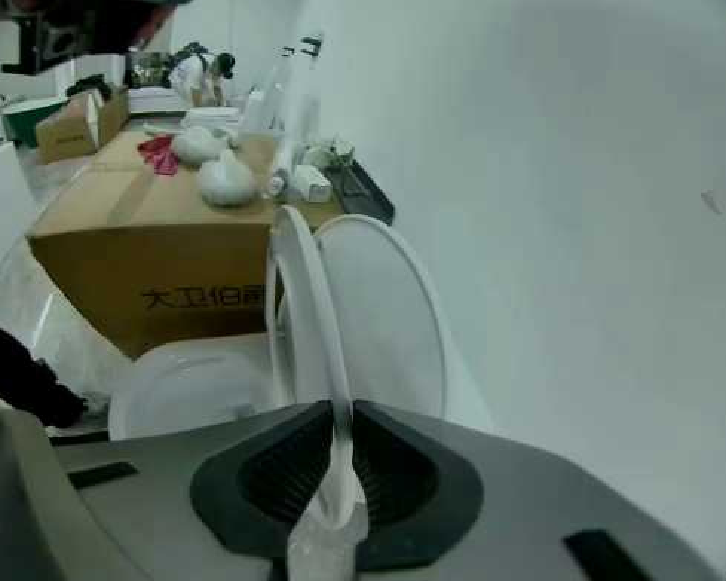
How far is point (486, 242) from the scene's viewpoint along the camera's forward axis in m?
0.337

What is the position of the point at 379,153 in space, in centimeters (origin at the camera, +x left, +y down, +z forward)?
(-5.0, -37.5, 55.8)

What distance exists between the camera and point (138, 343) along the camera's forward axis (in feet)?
1.536

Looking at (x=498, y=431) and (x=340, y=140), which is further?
(x=340, y=140)

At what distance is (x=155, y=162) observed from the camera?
1.285 feet

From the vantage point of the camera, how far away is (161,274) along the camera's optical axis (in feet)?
1.220

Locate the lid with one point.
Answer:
(391, 305)

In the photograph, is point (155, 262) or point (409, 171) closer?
point (155, 262)

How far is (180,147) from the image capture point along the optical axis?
1.362 feet

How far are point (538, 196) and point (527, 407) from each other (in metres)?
0.305

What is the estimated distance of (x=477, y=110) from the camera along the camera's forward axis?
30.5cm

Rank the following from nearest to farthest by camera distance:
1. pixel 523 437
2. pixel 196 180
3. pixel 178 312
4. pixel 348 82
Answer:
1. pixel 523 437
2. pixel 196 180
3. pixel 178 312
4. pixel 348 82

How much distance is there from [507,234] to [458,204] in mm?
109

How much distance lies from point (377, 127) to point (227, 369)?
0.739 m

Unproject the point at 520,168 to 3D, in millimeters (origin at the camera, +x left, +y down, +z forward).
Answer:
(-235, -176, 271)

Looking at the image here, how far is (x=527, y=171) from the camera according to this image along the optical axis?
10.33 inches

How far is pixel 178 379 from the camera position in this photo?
1.256ft

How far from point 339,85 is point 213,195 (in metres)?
0.773
